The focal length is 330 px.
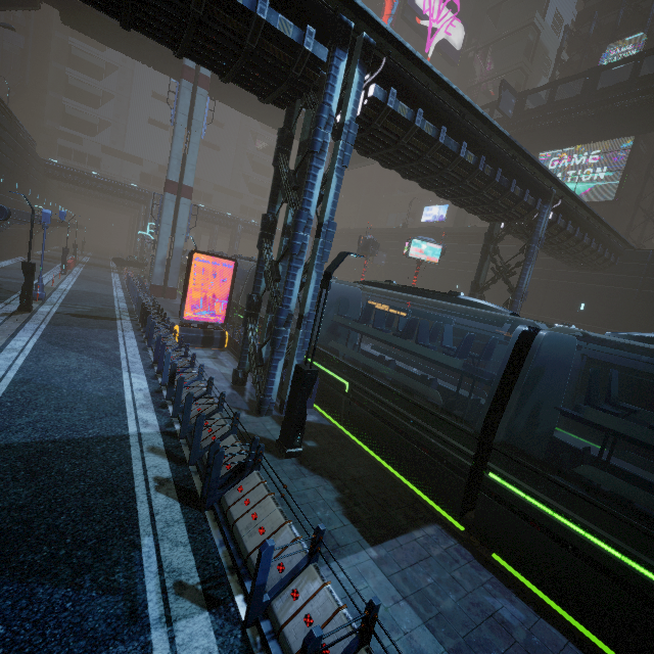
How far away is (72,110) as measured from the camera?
237 feet

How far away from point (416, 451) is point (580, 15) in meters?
57.9

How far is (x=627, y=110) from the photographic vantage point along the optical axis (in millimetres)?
26188

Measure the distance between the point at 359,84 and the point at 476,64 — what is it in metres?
61.9

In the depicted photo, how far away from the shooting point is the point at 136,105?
7756cm

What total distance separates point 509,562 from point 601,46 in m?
55.3

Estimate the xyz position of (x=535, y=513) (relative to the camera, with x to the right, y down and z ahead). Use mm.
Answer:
(4004, 3573, 6266)

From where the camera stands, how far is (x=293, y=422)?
8562mm

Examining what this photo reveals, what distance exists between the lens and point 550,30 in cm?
4962

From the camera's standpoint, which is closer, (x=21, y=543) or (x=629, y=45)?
(x=21, y=543)

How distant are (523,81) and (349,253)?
204 ft

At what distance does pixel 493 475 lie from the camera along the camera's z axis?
6973mm

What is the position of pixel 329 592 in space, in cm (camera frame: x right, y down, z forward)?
(3, 360, 444)

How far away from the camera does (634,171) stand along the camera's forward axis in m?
34.6

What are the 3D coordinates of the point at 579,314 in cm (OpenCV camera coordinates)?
(2054, -104, 2656)

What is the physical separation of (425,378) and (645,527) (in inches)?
253

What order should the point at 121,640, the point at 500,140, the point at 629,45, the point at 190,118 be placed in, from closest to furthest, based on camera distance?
the point at 121,640, the point at 500,140, the point at 190,118, the point at 629,45

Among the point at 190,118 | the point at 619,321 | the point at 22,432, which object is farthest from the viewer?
the point at 190,118

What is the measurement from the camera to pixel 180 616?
442cm

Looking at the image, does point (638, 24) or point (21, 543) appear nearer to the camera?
point (21, 543)

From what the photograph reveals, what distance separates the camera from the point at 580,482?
23.4 ft

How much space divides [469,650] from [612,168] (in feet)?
149

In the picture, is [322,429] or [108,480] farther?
[322,429]
